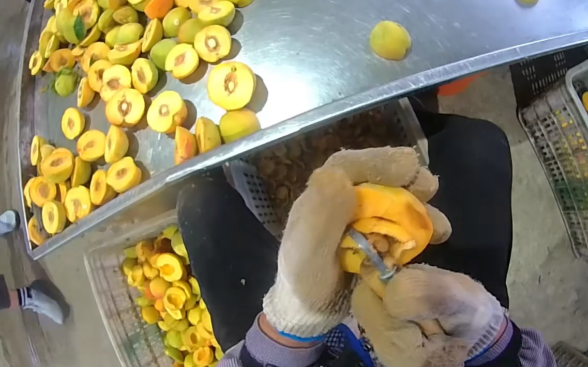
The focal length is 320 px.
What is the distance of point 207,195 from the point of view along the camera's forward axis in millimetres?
423

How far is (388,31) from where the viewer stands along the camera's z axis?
0.404 m

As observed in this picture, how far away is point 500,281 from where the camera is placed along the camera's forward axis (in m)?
0.357

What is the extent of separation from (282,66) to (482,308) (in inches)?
16.35

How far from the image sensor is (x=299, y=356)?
225 mm

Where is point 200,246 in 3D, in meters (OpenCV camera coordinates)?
(-0.124, 0.082, 0.402)

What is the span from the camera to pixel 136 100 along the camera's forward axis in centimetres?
48.0

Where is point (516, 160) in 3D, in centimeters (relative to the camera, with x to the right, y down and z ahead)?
(60.0, -6.7, 71.0)

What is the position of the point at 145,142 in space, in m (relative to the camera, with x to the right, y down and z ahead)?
(-0.255, -0.070, 0.501)

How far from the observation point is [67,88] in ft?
1.801

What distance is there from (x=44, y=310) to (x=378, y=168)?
1.434 m

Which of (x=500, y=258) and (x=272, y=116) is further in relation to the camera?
(x=272, y=116)

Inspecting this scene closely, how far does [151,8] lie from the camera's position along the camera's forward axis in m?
0.470

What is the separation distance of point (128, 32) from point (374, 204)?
55.4cm

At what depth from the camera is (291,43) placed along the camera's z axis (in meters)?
0.458

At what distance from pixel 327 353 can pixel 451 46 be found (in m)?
0.454

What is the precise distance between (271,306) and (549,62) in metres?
1.014

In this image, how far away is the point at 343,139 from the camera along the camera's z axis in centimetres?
72.6

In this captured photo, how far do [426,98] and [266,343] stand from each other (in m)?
0.714
